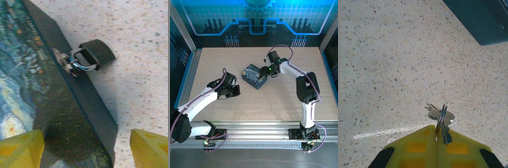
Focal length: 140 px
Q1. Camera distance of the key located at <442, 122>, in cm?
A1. 8.8

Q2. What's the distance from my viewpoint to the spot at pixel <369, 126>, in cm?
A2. 18.1

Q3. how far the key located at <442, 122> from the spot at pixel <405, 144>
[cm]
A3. 3.0

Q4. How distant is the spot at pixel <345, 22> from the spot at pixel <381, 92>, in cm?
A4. 9.0

